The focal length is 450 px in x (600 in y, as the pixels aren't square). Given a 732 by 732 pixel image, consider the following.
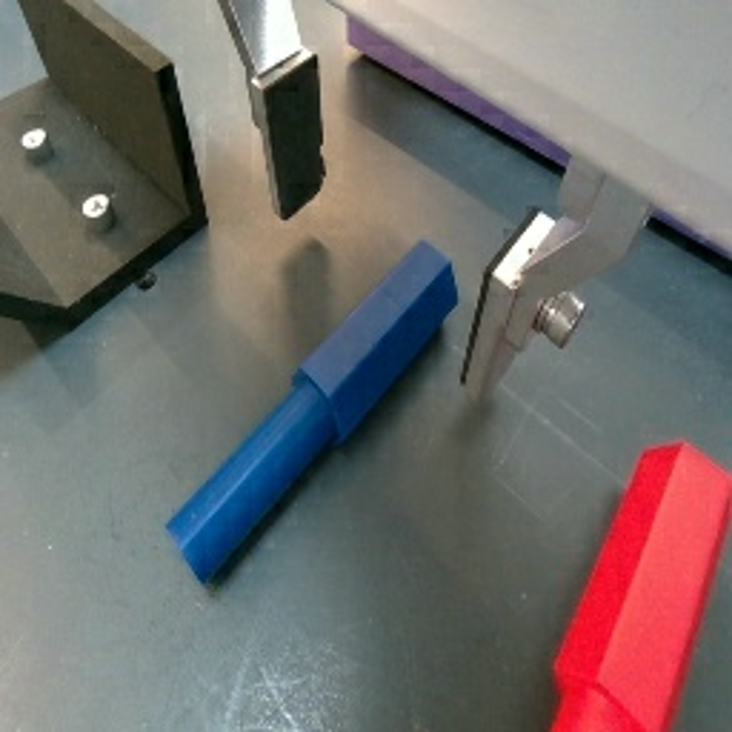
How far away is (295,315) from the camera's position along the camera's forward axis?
0.157 meters

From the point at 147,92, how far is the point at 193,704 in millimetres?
139

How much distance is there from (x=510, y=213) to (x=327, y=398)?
112mm

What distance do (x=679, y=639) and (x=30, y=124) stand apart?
26.8 cm

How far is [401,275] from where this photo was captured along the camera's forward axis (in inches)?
5.42

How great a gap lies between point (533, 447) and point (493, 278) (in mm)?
46

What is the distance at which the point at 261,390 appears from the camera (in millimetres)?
142

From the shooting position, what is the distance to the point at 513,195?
0.190 m

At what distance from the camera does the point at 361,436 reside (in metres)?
0.135

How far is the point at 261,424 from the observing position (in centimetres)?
11.8

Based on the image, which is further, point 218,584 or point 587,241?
point 218,584

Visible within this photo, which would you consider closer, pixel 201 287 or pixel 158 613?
pixel 158 613

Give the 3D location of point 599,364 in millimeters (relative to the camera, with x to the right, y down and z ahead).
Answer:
(81, 0, 148)

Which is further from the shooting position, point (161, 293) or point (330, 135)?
point (330, 135)

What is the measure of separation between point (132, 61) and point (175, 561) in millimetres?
120

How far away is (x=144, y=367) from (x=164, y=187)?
6.1 centimetres

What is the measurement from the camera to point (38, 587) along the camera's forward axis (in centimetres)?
11.3

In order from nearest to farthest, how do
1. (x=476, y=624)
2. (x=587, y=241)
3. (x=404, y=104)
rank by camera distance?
1. (x=587, y=241)
2. (x=476, y=624)
3. (x=404, y=104)

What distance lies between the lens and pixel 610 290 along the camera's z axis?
6.48 inches

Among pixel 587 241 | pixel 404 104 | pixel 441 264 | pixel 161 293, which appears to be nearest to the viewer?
pixel 587 241

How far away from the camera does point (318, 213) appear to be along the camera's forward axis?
18.3cm

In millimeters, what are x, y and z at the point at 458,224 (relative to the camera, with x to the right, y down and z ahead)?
(41, -43, 180)

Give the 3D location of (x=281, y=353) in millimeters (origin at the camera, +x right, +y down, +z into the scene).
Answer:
(-25, -3, 149)
